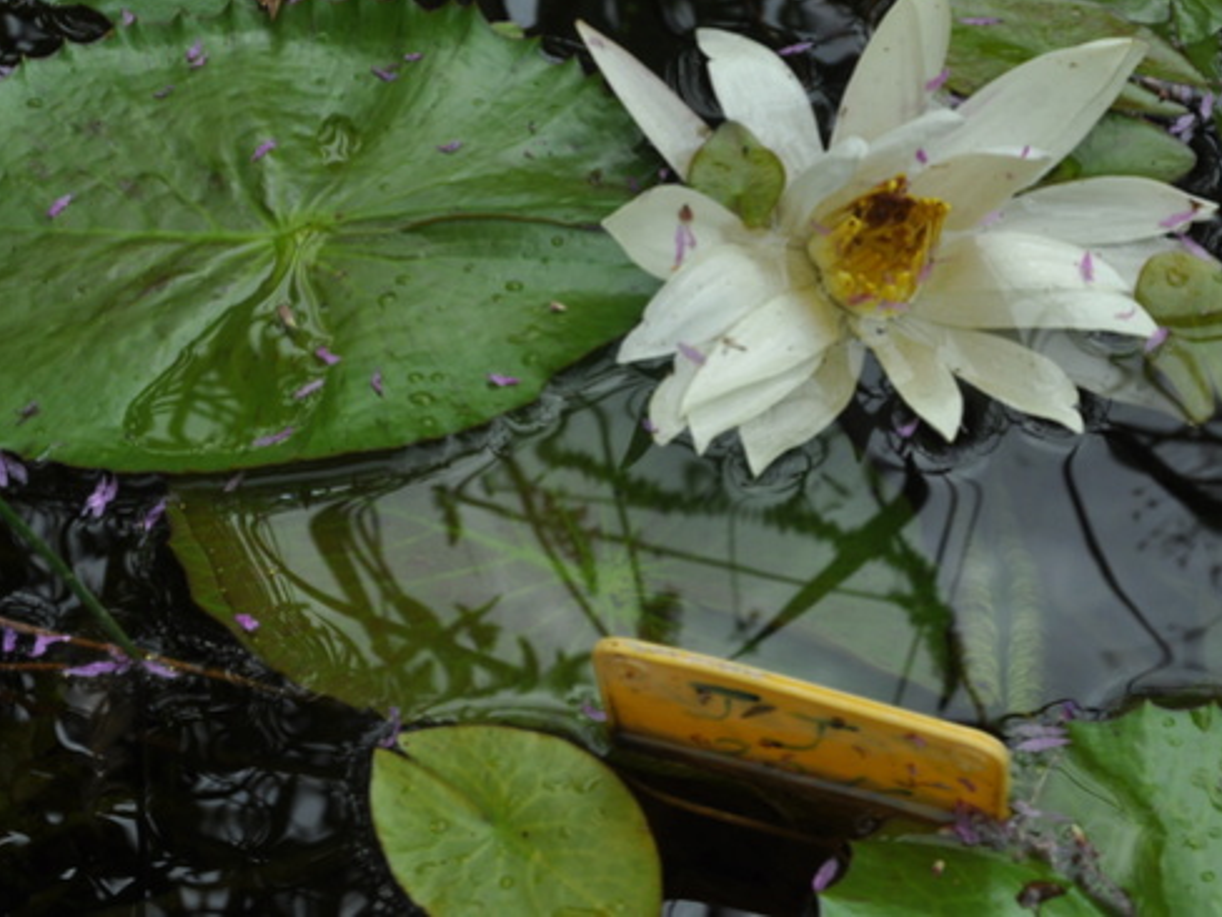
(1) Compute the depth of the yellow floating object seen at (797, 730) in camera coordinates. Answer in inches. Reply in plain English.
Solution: About 20.7 in from the camera.
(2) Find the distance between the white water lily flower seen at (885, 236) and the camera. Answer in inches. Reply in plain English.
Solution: It's 22.9 in away.
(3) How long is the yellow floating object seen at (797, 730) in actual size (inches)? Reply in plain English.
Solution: It comes to about 4.1 in.
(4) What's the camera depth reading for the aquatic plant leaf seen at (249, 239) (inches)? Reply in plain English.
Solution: About 24.3 in.
